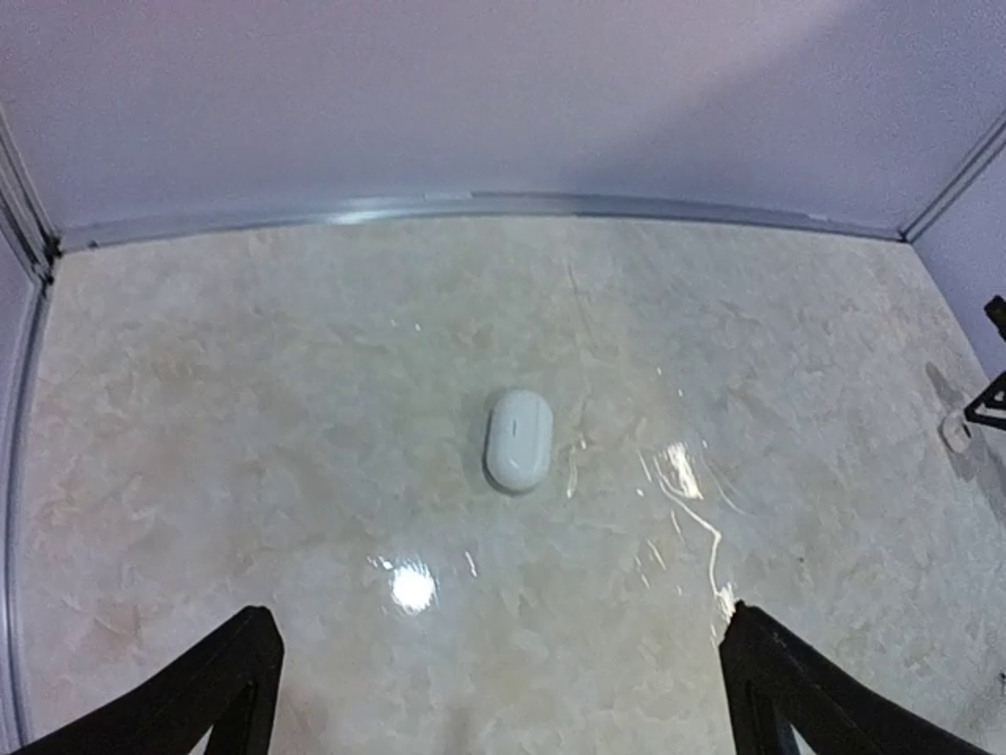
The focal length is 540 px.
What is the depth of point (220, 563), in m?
0.266
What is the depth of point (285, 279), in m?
0.371
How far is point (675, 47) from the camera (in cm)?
37.4
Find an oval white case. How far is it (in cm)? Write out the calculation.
Position in the image: (519, 441)
Endpoints: (515, 493), (522, 389)
Apparent size = √((522 − 515)² + (493 − 389)²) = 104 px
Real size ≈ 6.6 cm
Distance from the camera = focal length × real size ÷ apparent size = 540 × 6.6 ÷ 104 = 34.3 cm
